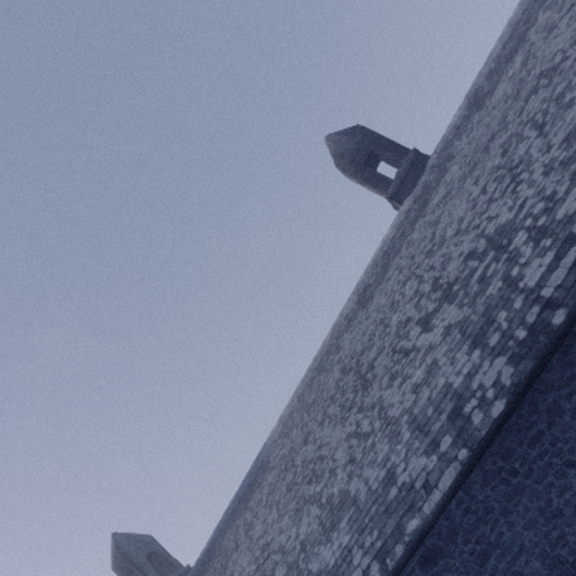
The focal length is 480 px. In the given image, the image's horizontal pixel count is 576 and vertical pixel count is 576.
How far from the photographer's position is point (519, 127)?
12.8 metres

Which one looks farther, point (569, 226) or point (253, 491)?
point (253, 491)

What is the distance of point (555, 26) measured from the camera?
1350 centimetres

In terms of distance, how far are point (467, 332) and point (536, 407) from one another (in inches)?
98.1

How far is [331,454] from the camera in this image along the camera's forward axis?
13.3 meters

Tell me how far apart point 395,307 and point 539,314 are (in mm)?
5559

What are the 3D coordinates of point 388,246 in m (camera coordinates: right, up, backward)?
(3.51, 1.35, -16.51)

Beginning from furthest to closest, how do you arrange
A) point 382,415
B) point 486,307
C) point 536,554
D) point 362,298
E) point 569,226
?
point 362,298 > point 382,415 > point 486,307 > point 569,226 > point 536,554

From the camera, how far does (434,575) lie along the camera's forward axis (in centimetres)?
876

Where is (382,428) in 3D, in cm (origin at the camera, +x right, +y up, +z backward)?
(242, -360, -1161)

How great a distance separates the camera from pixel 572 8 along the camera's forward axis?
13.1 metres

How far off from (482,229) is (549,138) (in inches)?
97.6

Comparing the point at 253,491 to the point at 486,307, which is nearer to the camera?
the point at 486,307

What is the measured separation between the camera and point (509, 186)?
1184 cm

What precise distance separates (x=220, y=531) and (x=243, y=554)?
305 centimetres

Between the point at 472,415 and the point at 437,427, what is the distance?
0.99 meters

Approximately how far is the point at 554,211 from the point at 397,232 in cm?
681

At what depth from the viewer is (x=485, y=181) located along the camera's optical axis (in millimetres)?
13003

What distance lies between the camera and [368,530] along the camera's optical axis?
33.6 ft

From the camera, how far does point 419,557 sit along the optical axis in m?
8.94

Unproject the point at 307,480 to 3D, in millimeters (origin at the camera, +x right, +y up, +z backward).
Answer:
(607, -5849, -13772)

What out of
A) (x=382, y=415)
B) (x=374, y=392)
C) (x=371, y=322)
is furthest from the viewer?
(x=371, y=322)

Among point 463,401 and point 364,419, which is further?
point 364,419
